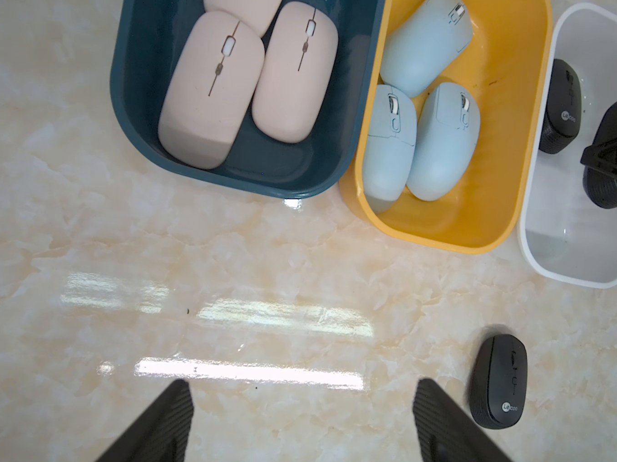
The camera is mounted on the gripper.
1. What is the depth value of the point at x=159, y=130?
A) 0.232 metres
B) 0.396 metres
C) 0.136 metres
A
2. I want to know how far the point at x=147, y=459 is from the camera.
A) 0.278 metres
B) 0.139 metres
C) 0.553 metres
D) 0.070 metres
D
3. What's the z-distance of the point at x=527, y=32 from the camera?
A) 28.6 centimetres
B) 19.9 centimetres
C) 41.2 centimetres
A
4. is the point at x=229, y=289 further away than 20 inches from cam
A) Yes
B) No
B
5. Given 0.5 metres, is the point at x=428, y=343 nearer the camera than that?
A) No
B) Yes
B
